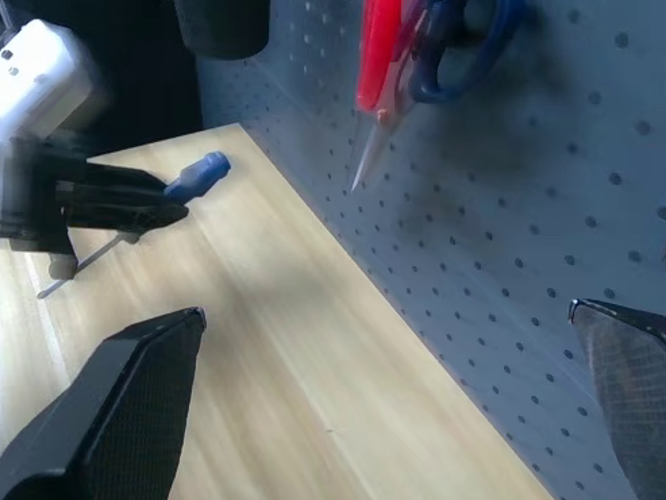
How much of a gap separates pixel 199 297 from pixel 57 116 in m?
0.179

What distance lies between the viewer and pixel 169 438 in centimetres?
8.6

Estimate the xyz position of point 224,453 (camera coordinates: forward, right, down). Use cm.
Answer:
(32.3, -6.7, 12.6)

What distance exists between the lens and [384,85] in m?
0.254

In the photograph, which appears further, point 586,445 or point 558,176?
point 586,445

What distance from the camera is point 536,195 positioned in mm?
258

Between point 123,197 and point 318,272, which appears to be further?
point 318,272

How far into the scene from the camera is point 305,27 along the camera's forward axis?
0.401m

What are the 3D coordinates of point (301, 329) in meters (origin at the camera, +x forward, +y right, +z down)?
(0.400, -0.023, 0.060)

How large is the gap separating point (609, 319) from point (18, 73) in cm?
28.0

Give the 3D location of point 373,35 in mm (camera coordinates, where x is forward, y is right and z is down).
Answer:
(235, 18, -93)

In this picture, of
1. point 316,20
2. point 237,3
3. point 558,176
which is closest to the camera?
point 558,176

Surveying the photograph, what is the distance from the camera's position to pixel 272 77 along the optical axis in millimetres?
484

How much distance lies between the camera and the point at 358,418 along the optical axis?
349mm

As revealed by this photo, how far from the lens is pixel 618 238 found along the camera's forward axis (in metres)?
0.226

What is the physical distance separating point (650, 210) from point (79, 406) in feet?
0.707

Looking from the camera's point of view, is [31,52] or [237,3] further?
[237,3]

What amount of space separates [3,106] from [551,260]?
277 mm

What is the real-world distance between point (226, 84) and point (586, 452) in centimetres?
50.2

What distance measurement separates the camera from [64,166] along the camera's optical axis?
0.949ft

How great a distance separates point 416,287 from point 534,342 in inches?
4.14

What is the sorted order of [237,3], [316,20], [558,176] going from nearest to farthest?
1. [558,176]
2. [237,3]
3. [316,20]

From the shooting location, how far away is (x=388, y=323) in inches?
16.17
